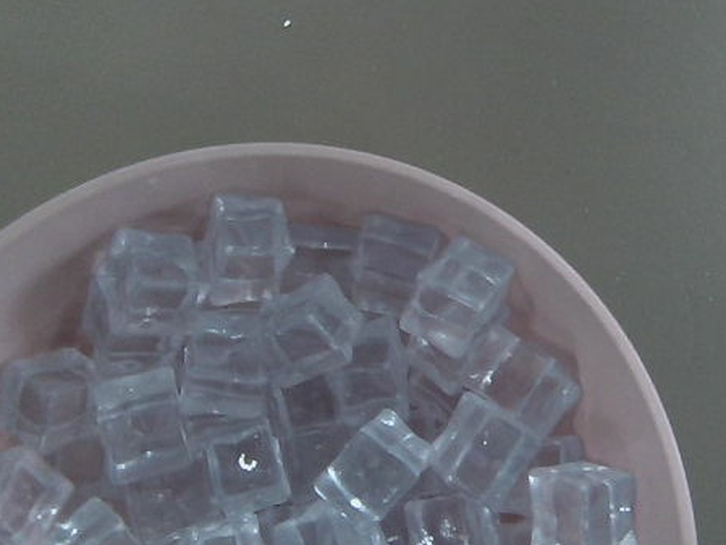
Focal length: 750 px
Operator: Depth estimate for the surface at <4, 456>, please.
Robot: 208 millimetres
Operator: Estimate how far from the lens the surface at <437, 34> is.
Robot: 306 millimetres
Operator: Estimate the extra distance from the camera to the surface at <723, 513> compared with the surface at <521, 384>.
Robot: 65 millimetres
Operator: i need the depth for the surface at <481, 388>
Robot: 210 millimetres
